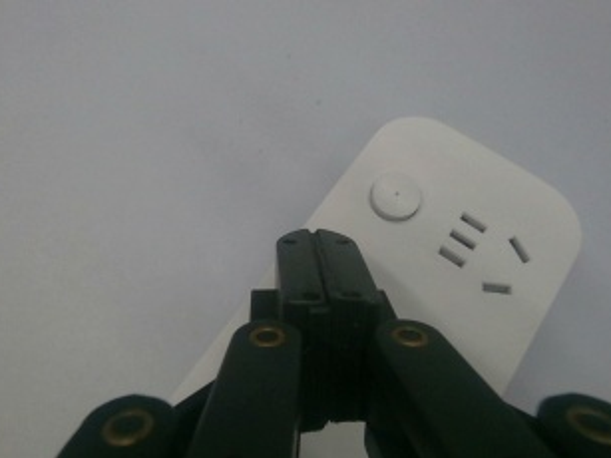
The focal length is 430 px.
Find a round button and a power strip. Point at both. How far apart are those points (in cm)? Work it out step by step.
Round button: at (397, 194), depth ≈ 12.4 cm
Power strip: at (464, 229), depth ≈ 12.1 cm
Difference in the image plane ≈ 2.1 cm
Depth difference = 12.4 - 12.1 = 0.3 cm
Distance = sqrt(difference in the image plane^2 + depth difference^2) = sqrt(2.1^2 + 0.3^2) = 2.1 cm
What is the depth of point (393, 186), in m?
0.12
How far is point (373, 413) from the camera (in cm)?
7.0
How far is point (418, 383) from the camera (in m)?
0.06
